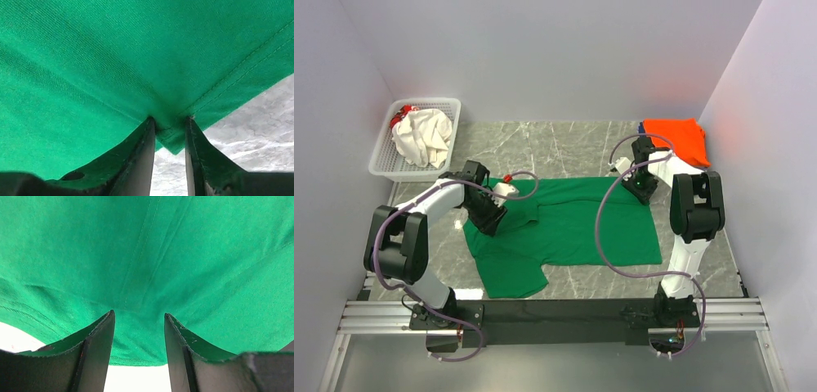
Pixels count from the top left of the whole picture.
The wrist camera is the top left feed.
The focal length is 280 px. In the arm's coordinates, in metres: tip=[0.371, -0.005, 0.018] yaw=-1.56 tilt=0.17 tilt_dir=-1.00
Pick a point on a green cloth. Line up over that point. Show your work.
Green cloth: pixel (89, 8)
Spot straight below the gripper: (169, 123)
Gap right in the picture ≈ -0.026 m
Gap up in the picture ≈ 0.069 m
Picture right, in the arm's axes = (cos(yaw), sin(yaw)) = (cos(-1.56), sin(-1.56)) = (0.011, -1.000)
Picture up, in the arm's axes = (-sin(yaw), cos(yaw)) = (1.000, 0.011)
Move = gap right × picture right + gap up × picture up = -0.026 × (0.011, -1.000) + 0.069 × (1.000, 0.011) = (0.069, 0.027) m
Target = tip + move = (0.371, -0.005) + (0.069, 0.027) = (0.440, 0.022) m
Distance to move = √(0.069² + 0.027²) = 0.074 m
Lined up to begin with (within 0.02 m)? 0.074 ≥ 0.02, so no
